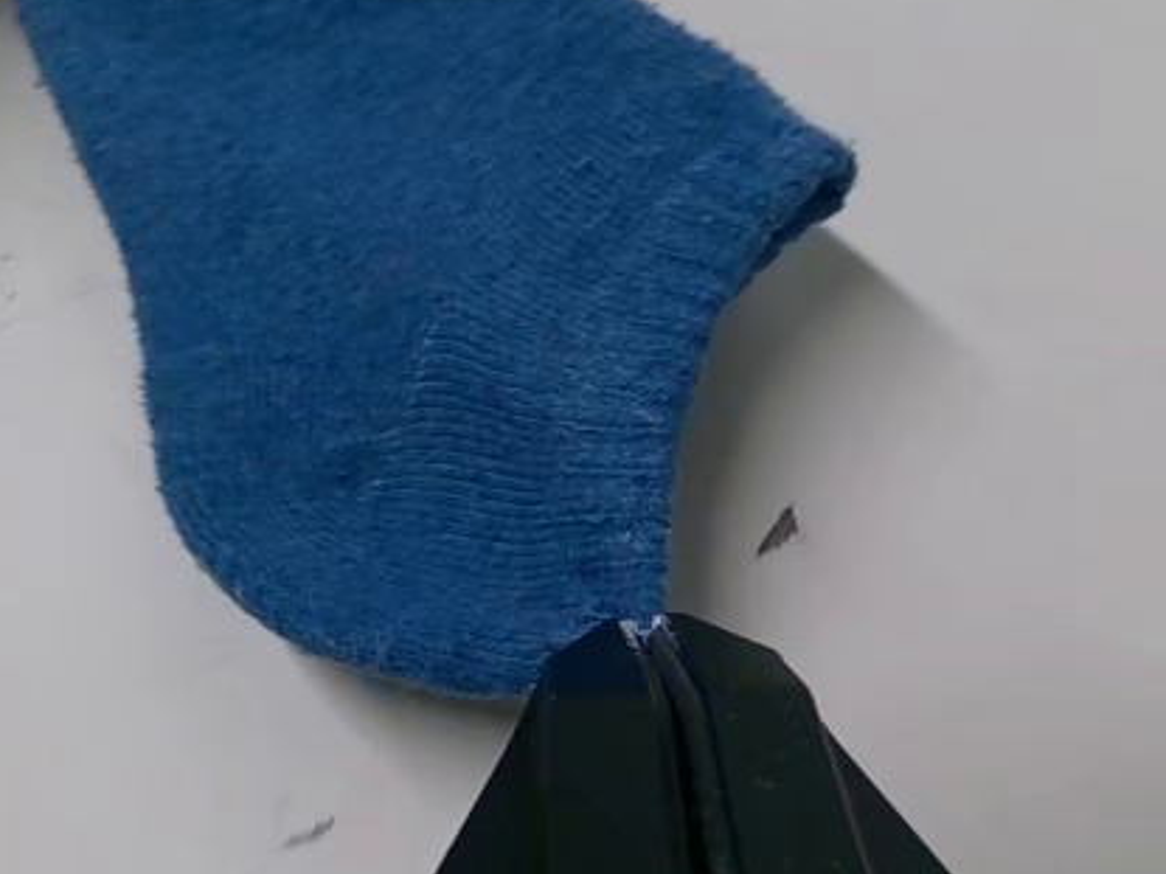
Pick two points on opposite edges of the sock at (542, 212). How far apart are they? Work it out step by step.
True span ≈ 8.7 cm
Opposite edges: (141, 332), (815, 132)
Span in pixels = √((815 − 141)² + (332 − 132)²) = 703 px
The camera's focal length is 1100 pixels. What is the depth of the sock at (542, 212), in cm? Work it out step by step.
Distance = focal length × true span / span in pixels = 1100 × 8.7 / 703 = 13.6 cm
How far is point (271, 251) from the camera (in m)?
0.144
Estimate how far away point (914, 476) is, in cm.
12.0
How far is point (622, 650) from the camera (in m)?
0.090
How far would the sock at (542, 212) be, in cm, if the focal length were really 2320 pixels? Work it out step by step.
Distance = focal length × true span / span in pixels = 2320 × 8.7 / 703 = 28.7 cm
